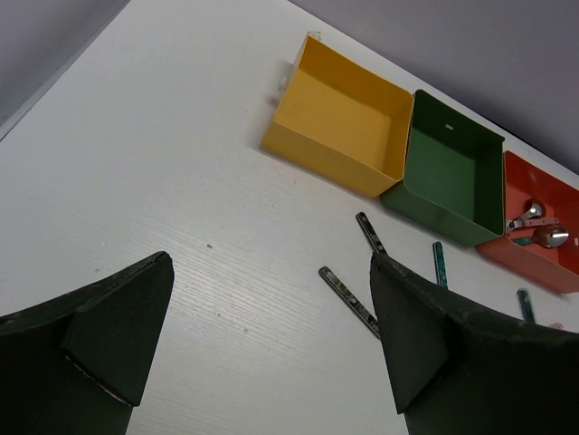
Prompt: What distance separates the boxes @ <344, 118> from the camera? Measure in millimetres.
Response: 577 millimeters

Prompt: Is pixel <122, 89> more than 200 millimeters from where the picture was taken? (Y/N)
Response: Y

Prompt: Quick sanity check: pixel <61, 94> more than 300 millimeters out from the camera? (Y/N)
Response: Y

Prompt: dist the boxes @ <344, 118> to pixel <61, 94>? Measure in millimetres.
Response: 398 millimeters

Prompt: Between pixel <122, 89> and pixel <512, 253>, what's the distance? Measure in millimetres.
Response: 610 millimeters

Prompt: What's the camera's distance to pixel <330, 107>? Measure in millimetres.
Response: 575 millimeters

